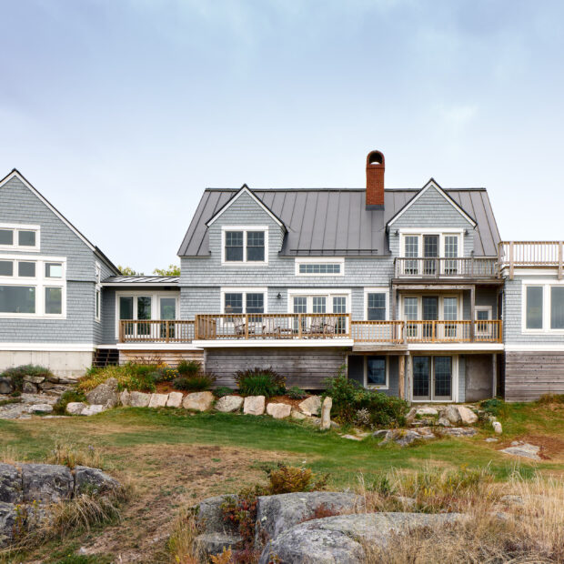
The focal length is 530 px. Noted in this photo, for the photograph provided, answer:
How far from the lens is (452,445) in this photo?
592 inches

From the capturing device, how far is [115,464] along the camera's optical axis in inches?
429

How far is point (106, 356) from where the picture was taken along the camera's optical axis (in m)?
23.9

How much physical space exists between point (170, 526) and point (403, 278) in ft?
53.3

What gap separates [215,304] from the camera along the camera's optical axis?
76.6ft

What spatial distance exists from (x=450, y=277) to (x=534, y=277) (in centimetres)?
316

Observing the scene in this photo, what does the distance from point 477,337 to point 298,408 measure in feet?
27.0

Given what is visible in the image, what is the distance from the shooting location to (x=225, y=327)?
2239 cm

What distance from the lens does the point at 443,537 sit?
5.48m

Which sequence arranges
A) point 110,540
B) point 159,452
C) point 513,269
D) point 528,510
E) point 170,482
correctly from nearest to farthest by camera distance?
point 528,510, point 110,540, point 170,482, point 159,452, point 513,269

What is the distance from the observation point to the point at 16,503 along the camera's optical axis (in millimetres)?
8086

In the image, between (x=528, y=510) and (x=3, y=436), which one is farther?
(x=3, y=436)

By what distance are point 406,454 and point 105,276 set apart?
676 inches

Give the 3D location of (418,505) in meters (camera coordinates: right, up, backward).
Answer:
(1.78, -2.90, -6.88)

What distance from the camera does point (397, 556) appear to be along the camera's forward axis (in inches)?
200

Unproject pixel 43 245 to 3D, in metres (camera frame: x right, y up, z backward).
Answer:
(-10.30, 1.59, -22.88)

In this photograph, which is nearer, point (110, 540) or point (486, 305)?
point (110, 540)

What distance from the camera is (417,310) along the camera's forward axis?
2325 cm

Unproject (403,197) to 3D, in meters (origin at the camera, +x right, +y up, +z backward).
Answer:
(6.00, 4.16, -26.22)

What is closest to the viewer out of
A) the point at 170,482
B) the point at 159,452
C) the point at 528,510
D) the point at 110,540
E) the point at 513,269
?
the point at 528,510

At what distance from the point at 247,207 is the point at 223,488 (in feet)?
50.8

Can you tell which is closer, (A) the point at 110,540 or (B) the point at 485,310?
(A) the point at 110,540

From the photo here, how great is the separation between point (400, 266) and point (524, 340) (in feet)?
18.6
